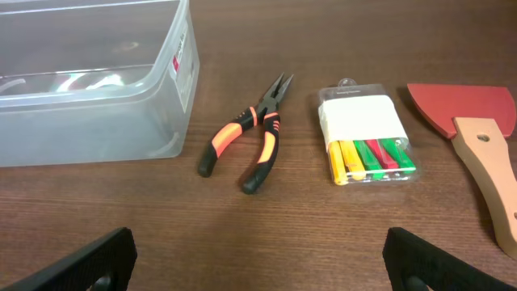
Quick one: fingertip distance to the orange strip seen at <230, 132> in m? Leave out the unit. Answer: 0.174
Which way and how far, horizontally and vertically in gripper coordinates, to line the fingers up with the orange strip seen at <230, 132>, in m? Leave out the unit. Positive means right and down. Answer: -0.026, 0.026
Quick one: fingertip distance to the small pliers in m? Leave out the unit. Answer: 0.197
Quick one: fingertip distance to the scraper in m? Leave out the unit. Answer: 0.273
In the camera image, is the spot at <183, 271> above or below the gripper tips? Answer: below
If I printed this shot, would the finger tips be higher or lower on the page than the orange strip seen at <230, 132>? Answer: lower
